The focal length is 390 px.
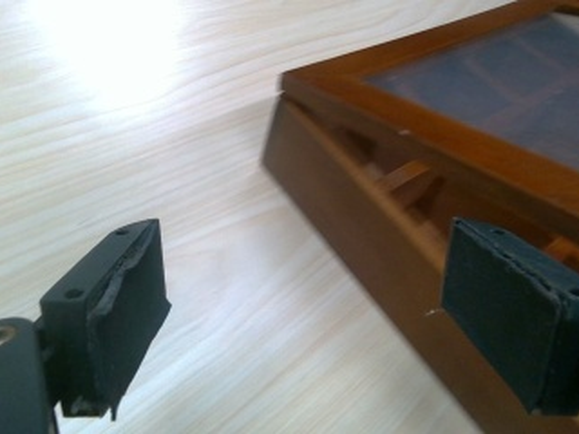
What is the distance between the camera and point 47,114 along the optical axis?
0.213 metres

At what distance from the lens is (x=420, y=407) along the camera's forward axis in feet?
0.580

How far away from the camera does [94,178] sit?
19.8 centimetres

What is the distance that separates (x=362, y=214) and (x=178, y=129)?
121 millimetres

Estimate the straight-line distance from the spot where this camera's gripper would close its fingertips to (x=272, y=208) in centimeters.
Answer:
10.3

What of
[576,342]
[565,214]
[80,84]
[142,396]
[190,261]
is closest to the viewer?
[576,342]

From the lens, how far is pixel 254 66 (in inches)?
10.97

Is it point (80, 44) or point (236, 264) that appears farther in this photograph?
point (80, 44)

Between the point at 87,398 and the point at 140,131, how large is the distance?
0.598 feet

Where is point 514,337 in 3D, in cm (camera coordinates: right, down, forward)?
(4.1, 2.2, 7.4)

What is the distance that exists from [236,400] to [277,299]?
4.9 centimetres

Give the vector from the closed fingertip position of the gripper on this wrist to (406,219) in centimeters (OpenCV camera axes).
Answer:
(4.8, -0.6, 6.0)

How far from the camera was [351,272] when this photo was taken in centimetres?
20.3

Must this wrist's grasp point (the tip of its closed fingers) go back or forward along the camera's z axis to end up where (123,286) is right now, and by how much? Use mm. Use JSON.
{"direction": "back", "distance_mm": 40}

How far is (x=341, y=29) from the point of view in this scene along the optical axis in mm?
331

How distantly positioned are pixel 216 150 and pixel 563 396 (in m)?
0.195

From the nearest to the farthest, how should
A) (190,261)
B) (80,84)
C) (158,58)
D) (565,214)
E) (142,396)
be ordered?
(565,214), (142,396), (190,261), (80,84), (158,58)

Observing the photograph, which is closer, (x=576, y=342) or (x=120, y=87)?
(x=576, y=342)

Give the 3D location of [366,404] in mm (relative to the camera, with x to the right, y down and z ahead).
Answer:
(33, 81, 172)

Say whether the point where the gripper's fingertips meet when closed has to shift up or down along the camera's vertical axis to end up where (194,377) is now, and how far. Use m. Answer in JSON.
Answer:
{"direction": "down", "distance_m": 0.059}

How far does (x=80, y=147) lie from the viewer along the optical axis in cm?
20.6

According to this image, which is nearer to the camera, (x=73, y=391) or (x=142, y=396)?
(x=73, y=391)

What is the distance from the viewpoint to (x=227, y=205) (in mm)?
209

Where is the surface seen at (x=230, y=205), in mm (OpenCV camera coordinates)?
(-32, -6, 210)

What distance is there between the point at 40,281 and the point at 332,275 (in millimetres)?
135

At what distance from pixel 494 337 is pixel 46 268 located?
0.569ft

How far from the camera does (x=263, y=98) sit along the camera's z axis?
26.2 cm
